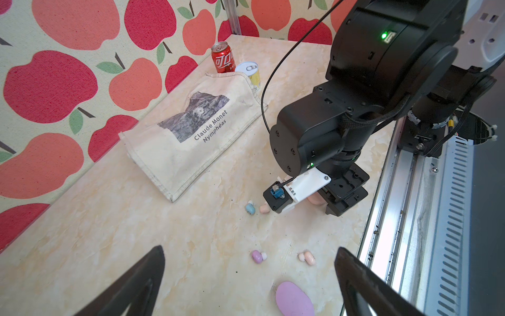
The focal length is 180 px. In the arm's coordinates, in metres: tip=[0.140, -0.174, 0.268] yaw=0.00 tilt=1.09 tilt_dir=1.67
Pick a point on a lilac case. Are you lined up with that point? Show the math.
Lilac case: at (293, 299)
Going straight down, the gripper lands at: (278, 277)
Offset right in the picture ≈ 0.022 m
Offset up in the picture ≈ -0.028 m
Picture right, in the arm's axes = (cos(yaw), sin(yaw)) = (cos(0.00), sin(0.00)) = (1.000, 0.000)
Picture up, in the arm's axes = (-sin(yaw), cos(yaw)) = (0.000, 1.000)
Move = offset right × picture right + offset up × picture up = 0.022 × (1.000, 0.000) + (-0.028) × (0.000, 1.000) = (0.022, -0.028) m
New position = tip + move = (0.140, -0.174) + (0.022, -0.028) = (0.162, -0.202) m
Length of the move = √(0.022² + (-0.028)²) = 0.036 m
Lined up (within 0.02 m)? 0.036 ≥ 0.02, so no
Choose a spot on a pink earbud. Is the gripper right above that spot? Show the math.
Pink earbud: at (308, 257)
Going straight down, the gripper lands at: (278, 277)
Offset right in the picture ≈ 0.055 m
Offset up in the picture ≈ 0.027 m
Picture right, in the arm's axes = (cos(yaw), sin(yaw)) = (cos(0.00), sin(0.00)) = (1.000, 0.000)
Picture up, in the arm's axes = (-sin(yaw), cos(yaw)) = (0.000, 1.000)
Move = offset right × picture right + offset up × picture up = 0.055 × (1.000, 0.000) + 0.027 × (0.000, 1.000) = (0.055, 0.027) m
New position = tip + move = (0.140, -0.174) + (0.055, 0.027) = (0.195, -0.147) m
Length of the move = √(0.055² + 0.027²) = 0.061 m
Lined up (within 0.02 m)? 0.061 ≥ 0.02, so no
